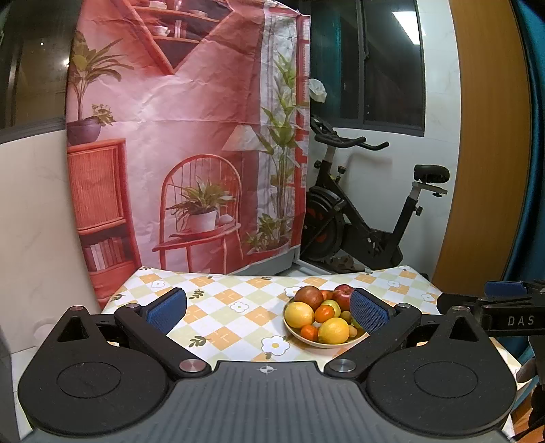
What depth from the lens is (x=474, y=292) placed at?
2.523 ft

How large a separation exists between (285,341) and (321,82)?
2.014 m

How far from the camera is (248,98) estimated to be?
1.064m

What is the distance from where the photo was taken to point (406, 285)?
669mm

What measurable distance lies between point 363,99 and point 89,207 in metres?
1.791

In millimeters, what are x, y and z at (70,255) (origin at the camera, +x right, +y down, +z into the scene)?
(-902, 113, 909)

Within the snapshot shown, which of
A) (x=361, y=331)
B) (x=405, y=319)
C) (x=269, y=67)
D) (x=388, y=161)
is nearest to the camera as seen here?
(x=405, y=319)

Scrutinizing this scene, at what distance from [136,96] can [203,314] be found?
0.748m

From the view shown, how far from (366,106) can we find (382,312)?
188.2 cm

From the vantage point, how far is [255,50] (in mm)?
993

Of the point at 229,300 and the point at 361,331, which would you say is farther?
the point at 229,300

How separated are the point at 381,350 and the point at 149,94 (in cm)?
97.4

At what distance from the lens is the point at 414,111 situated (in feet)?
4.344

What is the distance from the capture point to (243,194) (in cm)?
121.4

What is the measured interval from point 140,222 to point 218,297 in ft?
1.564

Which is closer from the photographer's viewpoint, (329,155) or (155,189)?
(155,189)

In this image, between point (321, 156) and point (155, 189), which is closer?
point (155, 189)

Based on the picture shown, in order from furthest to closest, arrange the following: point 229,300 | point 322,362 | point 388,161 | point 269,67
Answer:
point 388,161, point 269,67, point 229,300, point 322,362

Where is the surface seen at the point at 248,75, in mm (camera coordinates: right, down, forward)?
(-89, -718, 1019)

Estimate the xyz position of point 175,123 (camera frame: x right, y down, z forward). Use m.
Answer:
(-0.346, -0.405, 0.863)

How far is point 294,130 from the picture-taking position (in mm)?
1343

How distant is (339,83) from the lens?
5.632 feet

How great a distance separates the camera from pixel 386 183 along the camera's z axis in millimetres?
1524
